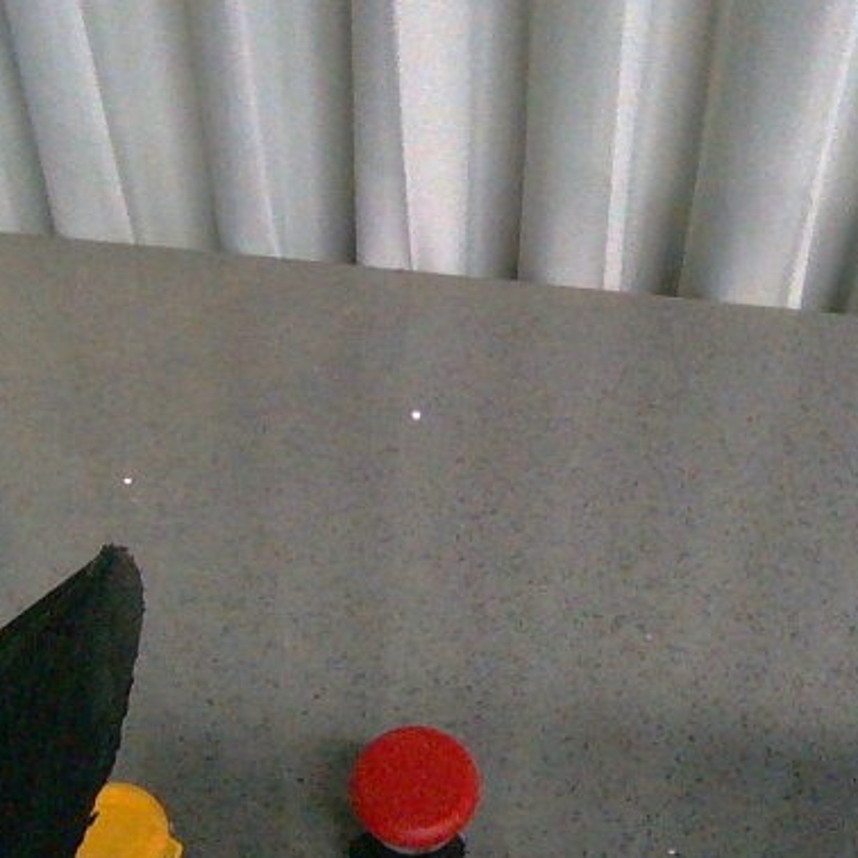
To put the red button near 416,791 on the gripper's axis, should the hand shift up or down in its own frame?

down

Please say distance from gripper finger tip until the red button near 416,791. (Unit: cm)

18.8 cm

